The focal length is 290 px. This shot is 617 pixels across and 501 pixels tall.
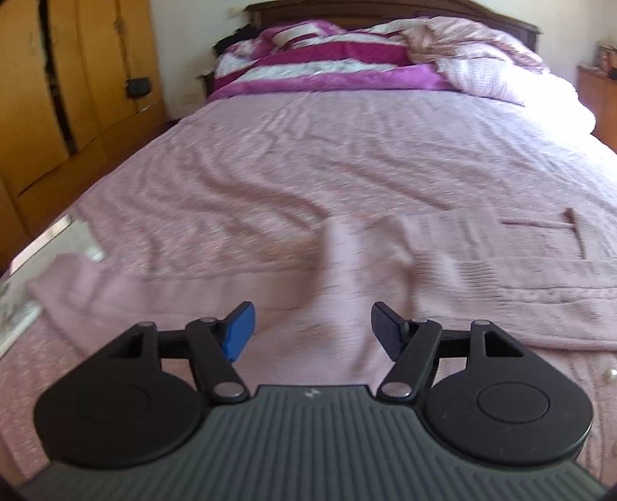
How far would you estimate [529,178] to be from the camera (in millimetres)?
373

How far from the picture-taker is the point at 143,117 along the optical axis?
1.961 metres

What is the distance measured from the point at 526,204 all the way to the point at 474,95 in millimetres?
927

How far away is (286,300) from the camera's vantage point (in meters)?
0.232

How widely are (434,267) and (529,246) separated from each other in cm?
13.7

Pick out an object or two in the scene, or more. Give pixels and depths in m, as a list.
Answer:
- pink knit garment [443,269]: 0.233 m
- bed [347,146]: 0.514 m

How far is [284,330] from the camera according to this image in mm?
206

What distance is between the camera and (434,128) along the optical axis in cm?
58.7

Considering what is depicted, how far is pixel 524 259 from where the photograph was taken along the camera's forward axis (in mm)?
237

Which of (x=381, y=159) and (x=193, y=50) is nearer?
(x=381, y=159)

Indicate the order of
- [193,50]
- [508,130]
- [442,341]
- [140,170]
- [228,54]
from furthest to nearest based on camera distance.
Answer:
[193,50] → [228,54] → [508,130] → [140,170] → [442,341]

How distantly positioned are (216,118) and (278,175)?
0.559 meters

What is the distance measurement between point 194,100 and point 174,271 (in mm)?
2446

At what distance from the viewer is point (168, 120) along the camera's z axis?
2298 millimetres

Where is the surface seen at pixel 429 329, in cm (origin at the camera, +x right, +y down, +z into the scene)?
(4.0, 3.2, 9.0)

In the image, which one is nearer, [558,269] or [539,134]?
[558,269]

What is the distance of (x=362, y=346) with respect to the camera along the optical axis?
0.185m

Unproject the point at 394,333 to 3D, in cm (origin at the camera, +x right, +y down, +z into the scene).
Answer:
(3.1, 3.7, 10.3)
